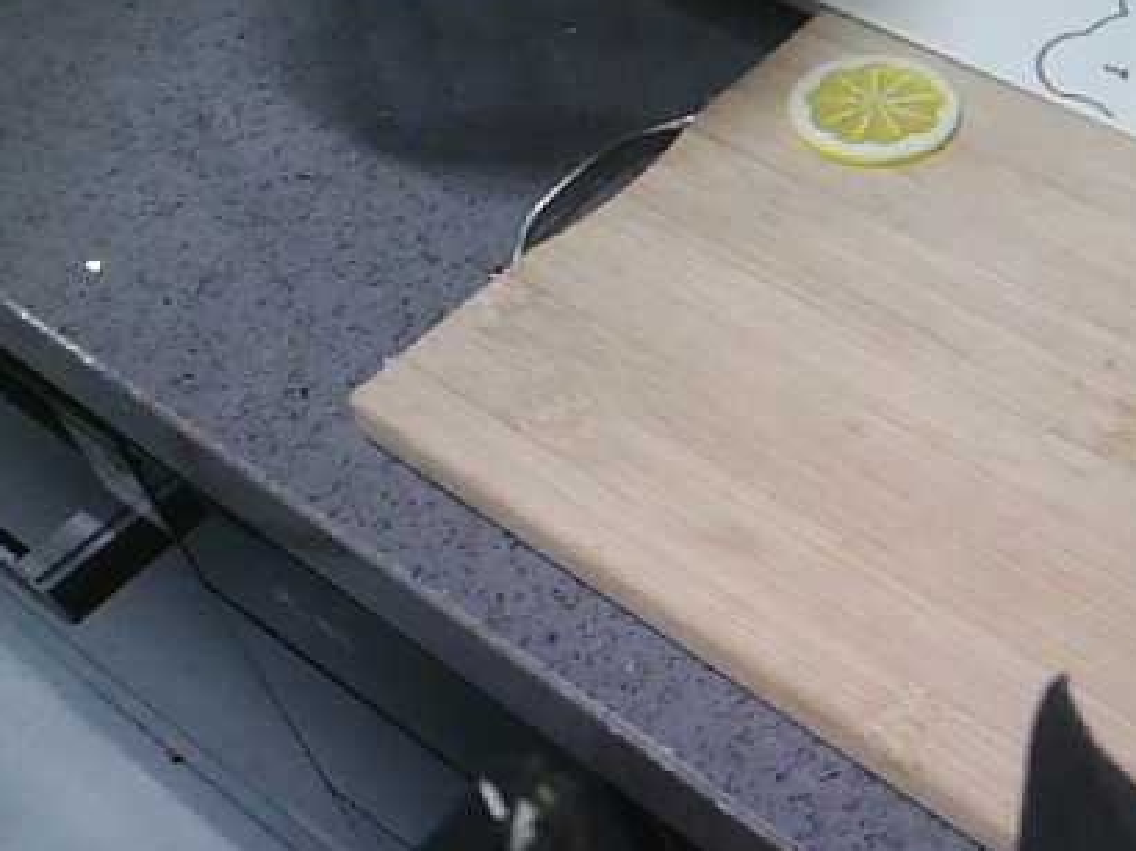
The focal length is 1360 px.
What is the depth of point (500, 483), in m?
0.373
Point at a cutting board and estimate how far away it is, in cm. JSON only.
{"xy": [1012, 408], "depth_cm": 38.6}
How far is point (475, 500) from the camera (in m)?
0.380
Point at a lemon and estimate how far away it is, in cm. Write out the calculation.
Pixel: (860, 109)
Edges: (788, 110), (960, 110)
Size in pixels = 960 - 788 = 172 px
Physical size ≈ 5.8 cm
Distance = focal length × physical size / size in pixels = 1360 × 5.8 / 172 = 45.9 cm
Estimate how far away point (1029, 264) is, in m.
0.421
